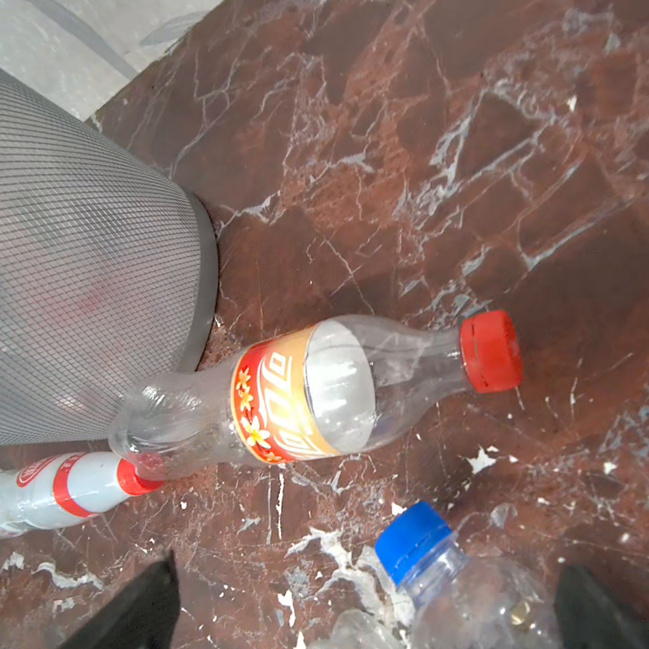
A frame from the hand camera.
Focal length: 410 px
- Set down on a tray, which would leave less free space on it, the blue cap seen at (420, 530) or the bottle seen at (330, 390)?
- the bottle
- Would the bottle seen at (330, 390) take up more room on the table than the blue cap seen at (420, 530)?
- yes
